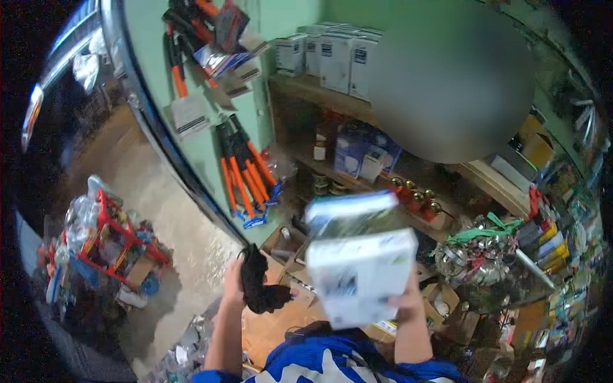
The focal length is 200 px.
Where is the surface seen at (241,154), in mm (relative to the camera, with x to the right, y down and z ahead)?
(-271, -150, 662)

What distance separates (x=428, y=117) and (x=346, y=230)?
1.620 feet

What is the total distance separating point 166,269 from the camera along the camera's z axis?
1.362m

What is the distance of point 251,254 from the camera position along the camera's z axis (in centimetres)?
38.9

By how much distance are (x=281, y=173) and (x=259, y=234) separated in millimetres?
386

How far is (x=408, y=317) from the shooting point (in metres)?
0.308

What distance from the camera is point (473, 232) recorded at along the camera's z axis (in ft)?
1.611

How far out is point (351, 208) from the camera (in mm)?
268

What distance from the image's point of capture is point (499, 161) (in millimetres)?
385

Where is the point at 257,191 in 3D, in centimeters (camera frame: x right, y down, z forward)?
(-27.0, -2.6, 85.9)

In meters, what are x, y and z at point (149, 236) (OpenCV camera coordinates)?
(-1.668, 0.398, 1.387)

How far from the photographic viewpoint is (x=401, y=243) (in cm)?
20.5

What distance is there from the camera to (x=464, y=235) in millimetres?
530

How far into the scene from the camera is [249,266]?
0.379m

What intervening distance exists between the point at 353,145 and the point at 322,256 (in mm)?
566
